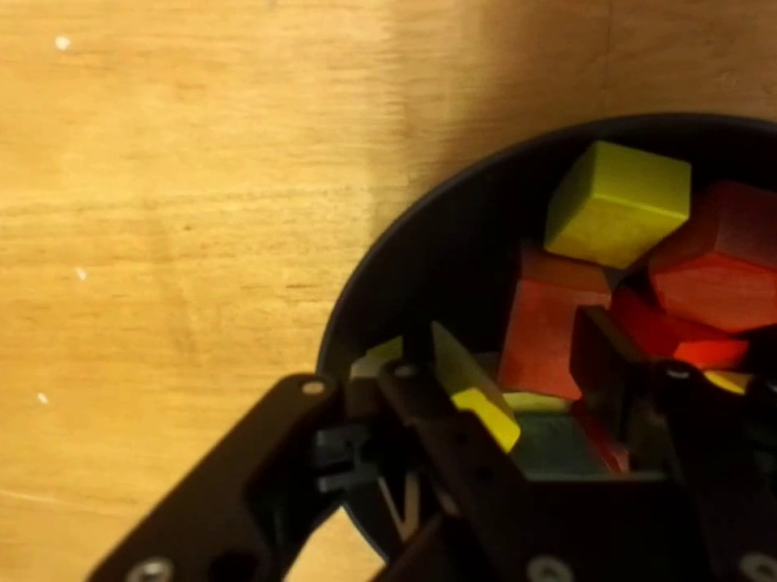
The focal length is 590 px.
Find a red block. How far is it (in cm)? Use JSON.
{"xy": [725, 261], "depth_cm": 15.2}
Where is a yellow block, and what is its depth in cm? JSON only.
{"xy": [621, 199], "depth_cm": 15.0}
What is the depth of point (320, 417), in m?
0.110
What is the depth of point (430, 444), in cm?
9.4
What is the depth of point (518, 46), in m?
0.183
